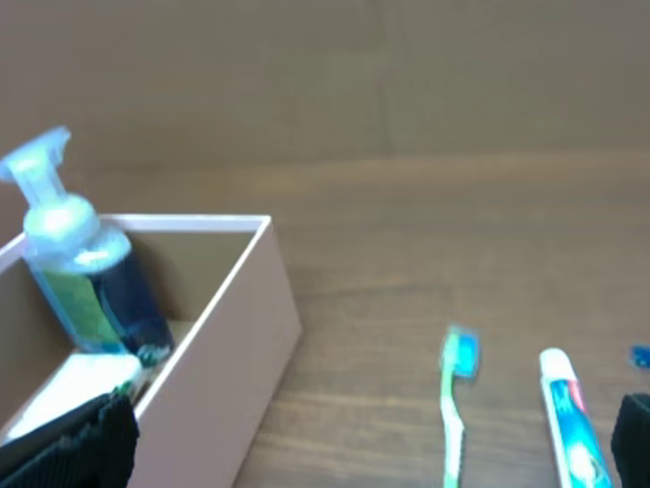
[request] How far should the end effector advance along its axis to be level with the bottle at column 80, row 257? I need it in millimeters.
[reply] Approx. 218 mm.
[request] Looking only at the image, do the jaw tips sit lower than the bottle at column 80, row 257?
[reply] Yes.
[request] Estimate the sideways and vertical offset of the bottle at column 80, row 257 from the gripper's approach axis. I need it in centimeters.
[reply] 18.8 cm left, 7.5 cm down.
